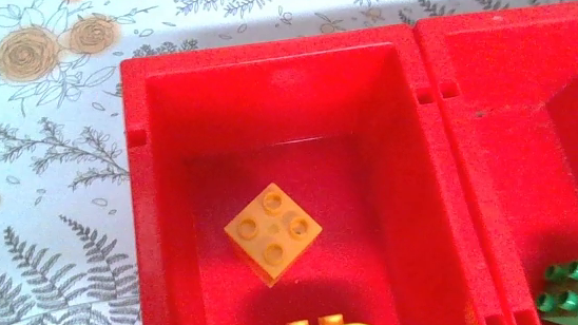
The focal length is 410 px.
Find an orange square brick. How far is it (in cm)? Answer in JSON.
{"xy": [272, 229], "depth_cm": 18.1}
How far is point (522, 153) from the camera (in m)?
0.237
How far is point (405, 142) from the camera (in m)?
0.170
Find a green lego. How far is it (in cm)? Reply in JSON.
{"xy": [570, 302], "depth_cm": 18.9}
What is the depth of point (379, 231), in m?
0.216
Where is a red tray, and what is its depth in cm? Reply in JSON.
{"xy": [331, 117], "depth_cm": 21.1}
